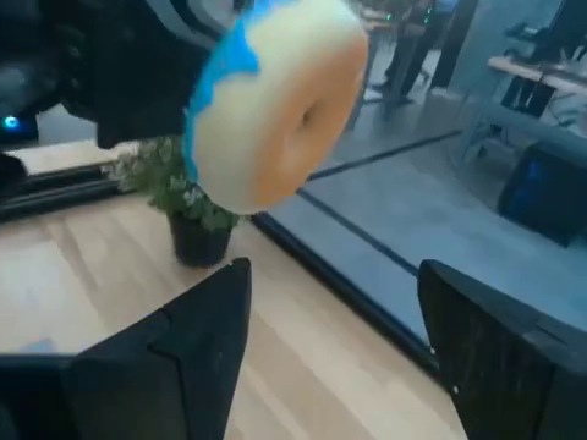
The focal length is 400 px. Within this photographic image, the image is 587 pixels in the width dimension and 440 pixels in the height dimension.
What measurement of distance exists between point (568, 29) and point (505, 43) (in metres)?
0.299

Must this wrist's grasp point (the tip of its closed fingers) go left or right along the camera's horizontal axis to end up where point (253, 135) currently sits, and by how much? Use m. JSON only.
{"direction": "left", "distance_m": 0.023}

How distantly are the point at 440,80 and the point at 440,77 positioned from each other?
0.016 meters

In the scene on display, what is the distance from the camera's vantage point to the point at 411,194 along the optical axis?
9.013 ft

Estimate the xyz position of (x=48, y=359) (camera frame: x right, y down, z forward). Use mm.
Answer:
(-22, 13, 36)

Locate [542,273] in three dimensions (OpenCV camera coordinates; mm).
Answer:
(1429, 306, 2268)

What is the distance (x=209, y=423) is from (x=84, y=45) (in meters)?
0.126

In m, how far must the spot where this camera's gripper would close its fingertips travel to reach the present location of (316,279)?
0.440

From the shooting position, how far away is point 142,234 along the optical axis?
1.786 feet

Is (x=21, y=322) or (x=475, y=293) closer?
(x=475, y=293)

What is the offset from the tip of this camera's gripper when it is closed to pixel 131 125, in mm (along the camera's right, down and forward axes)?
(-74, -56, 47)

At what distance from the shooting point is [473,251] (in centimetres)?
232.8

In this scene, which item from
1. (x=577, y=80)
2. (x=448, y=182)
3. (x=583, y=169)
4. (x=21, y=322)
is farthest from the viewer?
(x=448, y=182)

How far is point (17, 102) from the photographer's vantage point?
0.381 ft

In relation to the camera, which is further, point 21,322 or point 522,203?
point 522,203

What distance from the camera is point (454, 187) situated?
9.618ft

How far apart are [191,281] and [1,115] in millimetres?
398

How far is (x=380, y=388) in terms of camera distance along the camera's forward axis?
423 mm

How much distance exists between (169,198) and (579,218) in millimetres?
2797

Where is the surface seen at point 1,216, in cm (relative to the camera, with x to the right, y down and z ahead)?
(-37.4, -0.4, 50.4)

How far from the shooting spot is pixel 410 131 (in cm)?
287.1

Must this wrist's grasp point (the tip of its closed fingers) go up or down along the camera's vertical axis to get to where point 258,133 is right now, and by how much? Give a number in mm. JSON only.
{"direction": "up", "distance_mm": 47}

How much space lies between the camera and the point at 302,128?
150mm

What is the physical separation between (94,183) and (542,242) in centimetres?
273.9

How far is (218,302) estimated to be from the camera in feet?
0.268

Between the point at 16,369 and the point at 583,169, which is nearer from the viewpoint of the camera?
the point at 16,369

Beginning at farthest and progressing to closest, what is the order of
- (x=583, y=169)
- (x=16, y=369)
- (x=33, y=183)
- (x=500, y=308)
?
(x=583, y=169) → (x=33, y=183) → (x=500, y=308) → (x=16, y=369)
